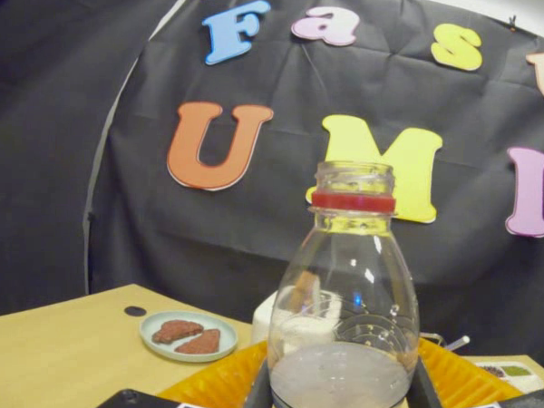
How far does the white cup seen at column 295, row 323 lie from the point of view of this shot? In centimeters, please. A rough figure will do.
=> Approx. 10 centimeters
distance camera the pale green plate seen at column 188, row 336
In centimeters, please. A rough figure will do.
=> Approx. 53 centimeters
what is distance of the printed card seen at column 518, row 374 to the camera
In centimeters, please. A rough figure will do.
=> Approx. 37 centimeters
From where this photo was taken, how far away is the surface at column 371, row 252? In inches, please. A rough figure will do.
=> Approx. 4 inches
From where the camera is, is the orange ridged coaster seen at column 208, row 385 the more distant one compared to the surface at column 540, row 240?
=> Nope
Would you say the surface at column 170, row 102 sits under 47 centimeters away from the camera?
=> Nope
